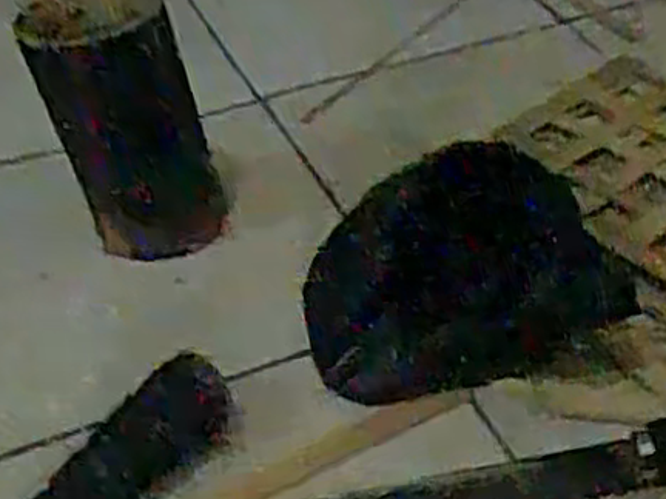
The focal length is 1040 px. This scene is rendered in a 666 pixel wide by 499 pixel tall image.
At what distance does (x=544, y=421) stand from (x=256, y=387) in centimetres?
17.1

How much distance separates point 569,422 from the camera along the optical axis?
61.2 centimetres

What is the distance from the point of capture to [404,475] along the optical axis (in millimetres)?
590

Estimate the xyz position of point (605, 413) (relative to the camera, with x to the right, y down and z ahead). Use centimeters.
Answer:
(16.4, 9.9, 61.2)

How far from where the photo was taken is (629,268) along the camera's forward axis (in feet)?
2.223

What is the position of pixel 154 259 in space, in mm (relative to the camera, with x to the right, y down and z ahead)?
(-116, 9, 768)

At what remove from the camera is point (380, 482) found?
58.8cm

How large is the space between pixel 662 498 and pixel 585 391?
3.79 inches

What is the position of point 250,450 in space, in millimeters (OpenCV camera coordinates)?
(-44, 114, 608)

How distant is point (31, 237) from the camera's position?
74.7 cm

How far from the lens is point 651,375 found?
24.67 inches

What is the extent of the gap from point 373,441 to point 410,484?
0.042 m

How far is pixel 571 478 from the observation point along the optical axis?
56.7 centimetres

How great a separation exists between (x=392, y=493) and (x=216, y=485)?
0.096 meters

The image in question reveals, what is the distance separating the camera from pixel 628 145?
2.615ft

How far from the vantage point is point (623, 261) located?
680 mm
